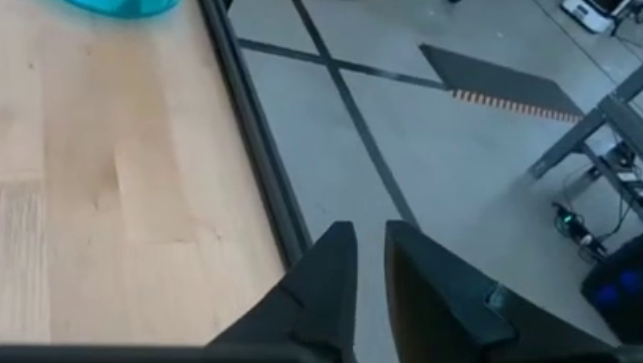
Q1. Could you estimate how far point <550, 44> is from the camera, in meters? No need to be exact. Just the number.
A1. 4.16

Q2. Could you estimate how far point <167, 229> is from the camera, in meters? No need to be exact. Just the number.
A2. 0.35

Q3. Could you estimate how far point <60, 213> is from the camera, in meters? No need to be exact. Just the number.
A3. 0.32

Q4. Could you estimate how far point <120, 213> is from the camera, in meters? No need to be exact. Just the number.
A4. 0.34

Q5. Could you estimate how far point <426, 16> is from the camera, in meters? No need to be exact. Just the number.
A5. 3.27

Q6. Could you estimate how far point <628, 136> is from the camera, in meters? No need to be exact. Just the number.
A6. 2.07

